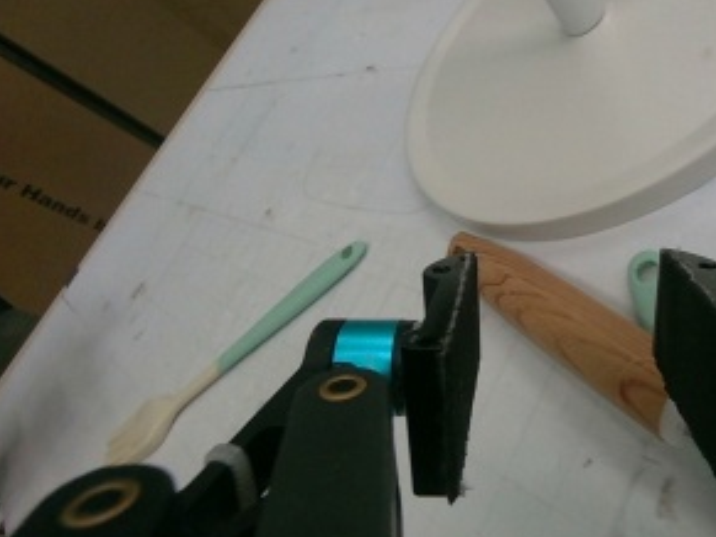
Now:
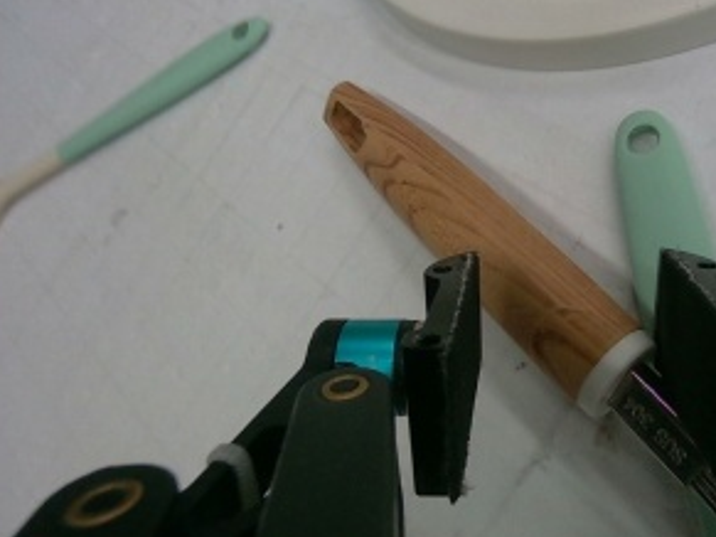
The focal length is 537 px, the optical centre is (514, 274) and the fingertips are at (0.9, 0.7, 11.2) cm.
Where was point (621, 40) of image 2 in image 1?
[618, 206]
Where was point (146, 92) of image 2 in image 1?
[280, 308]
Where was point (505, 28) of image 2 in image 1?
[538, 214]
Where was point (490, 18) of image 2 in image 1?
[526, 210]
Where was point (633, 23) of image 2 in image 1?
[624, 193]
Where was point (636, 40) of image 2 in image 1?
[628, 204]
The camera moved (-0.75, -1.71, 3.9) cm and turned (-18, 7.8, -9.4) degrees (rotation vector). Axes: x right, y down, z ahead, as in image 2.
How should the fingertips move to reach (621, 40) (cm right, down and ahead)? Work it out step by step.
Match in image 1: (618, 206)
Lens distortion: small
With the camera's turn undone = (618, 206) rotated by (18, -7.8, 9.4) degrees = (574, 39)
Disparity in x = 574 - 621 = -47 px
Pixels from centre = 574 - 514 = 60 px
Depth = (focal length · move right - pixels from centre · move ahead) / disparity = (537 · (-0.75) - 60 · 3.9) / (-47) = (-402.75 - 234) / (-47) = -636.75 / (-47) = 13.5 cm
Right of the camera = (x - centre x) · depth / focal length = (621 - 514) · 13.5 / 537 = 2.7 cm
Down from the camera = (y - centre y) · depth / focal length = (40 - 274) · 13.5 / 537 = -5.9 cm
From the fingertips = (right, down, depth) - fingertips = (2.7, -5.9, 13.5) - (0.9, 0.7, 11.2) = (1.8, -6.6, 2.3) cm
Would the fingertips close on that exact spot? no
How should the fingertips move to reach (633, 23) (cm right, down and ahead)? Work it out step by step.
Match in image 1: (624, 193)
Lens distortion: small
With the camera's turn undone = (624, 193) rotated by (18, -7.8, 9.4) degrees = (583, 25)
Disparity in x = 583 - 633 = -50 px
Pixels from centre = 583 - 514 = 69 px
Depth = (focal length · move right - pixels from centre · move ahead) / disparity = (537 · (-0.75) - 69 · 3.9) / (-50) = (-402.75 - 269.1) / (-50) = -671.85 / (-50) = 13.4 cm
Right of the camera = (x - centre x) · depth / focal length = (633 - 514) · 13.4 / 537 = 3.0 cm
Down from the camera = (y - centre y) · depth / focal length = (23 - 274) · 13.4 / 537 = -6.3 cm
From the fingertips = (right, down, depth) - fingertips = (3.0, -6.3, 13.4) - (0.9, 0.7, 11.2) = (2.1, -7.0, 2.2) cm
Would the fingertips close on that exact spot? no
